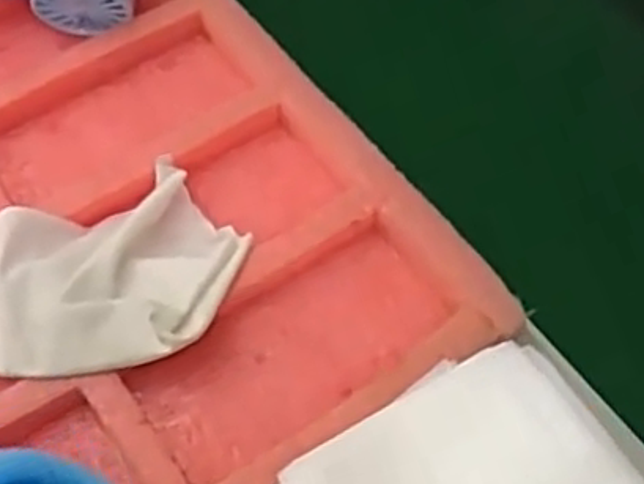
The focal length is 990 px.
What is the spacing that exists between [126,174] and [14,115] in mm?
82

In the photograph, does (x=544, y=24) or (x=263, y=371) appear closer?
(x=263, y=371)

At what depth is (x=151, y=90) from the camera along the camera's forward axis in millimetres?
538

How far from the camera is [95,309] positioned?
43.4cm

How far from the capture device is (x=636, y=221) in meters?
0.967

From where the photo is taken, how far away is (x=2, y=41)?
557 millimetres

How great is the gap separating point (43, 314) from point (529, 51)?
0.623 metres

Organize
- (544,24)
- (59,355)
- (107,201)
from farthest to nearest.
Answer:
(544,24), (107,201), (59,355)

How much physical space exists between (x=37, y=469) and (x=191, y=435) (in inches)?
4.82

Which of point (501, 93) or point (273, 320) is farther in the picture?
point (501, 93)

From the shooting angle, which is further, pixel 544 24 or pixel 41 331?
pixel 544 24

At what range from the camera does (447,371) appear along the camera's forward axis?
41.0cm

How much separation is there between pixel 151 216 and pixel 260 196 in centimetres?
5.4

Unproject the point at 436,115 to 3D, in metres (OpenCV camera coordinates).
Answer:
(0.114, -0.126, 0.978)

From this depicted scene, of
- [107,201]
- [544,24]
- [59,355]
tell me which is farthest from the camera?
[544,24]

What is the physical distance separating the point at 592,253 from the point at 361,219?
0.589 metres

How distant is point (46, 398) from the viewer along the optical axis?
42.0cm

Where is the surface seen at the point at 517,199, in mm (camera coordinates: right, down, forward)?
(197, -43, 997)

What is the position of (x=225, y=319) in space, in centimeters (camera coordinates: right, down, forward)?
(-4.4, 3.5, 45.4)

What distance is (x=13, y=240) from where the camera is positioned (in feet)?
1.496

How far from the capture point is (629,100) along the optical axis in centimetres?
92.6

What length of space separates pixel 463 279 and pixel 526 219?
0.582 meters

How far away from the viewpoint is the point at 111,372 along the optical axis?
0.421 meters
